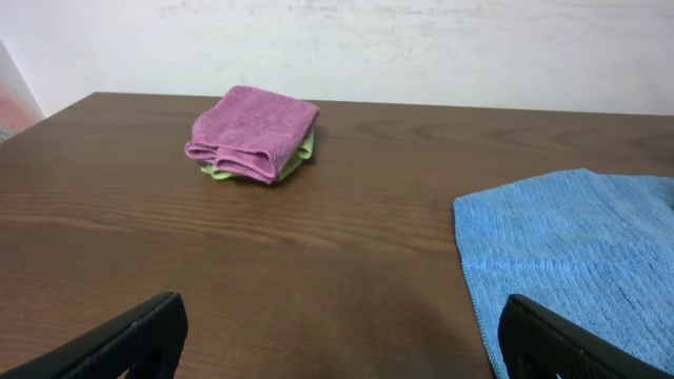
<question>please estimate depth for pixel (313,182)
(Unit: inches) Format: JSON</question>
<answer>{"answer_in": 16.3}</answer>
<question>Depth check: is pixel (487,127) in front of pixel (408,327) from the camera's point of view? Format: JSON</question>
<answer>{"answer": false}</answer>
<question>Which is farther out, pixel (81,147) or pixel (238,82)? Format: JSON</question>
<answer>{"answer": "pixel (238,82)"}</answer>
